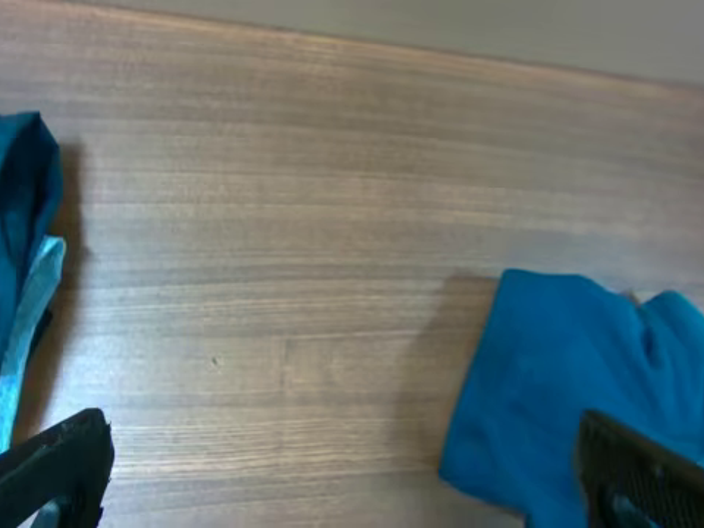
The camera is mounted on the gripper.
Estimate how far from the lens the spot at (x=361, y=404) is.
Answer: around 37.7 cm
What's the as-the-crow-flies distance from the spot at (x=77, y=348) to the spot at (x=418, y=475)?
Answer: around 27.6 cm
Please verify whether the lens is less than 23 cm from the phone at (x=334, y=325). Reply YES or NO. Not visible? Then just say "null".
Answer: null
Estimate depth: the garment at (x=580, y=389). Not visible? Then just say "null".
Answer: around 37.9 cm
